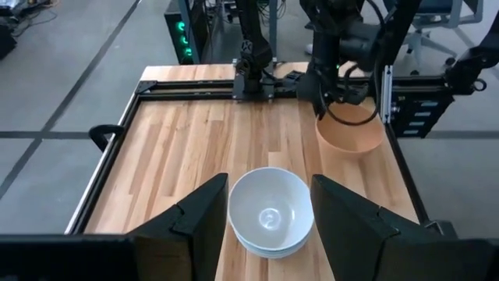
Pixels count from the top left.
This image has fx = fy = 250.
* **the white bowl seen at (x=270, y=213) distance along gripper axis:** 31.7 cm
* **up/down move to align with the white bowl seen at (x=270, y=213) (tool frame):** down: 24.1 cm
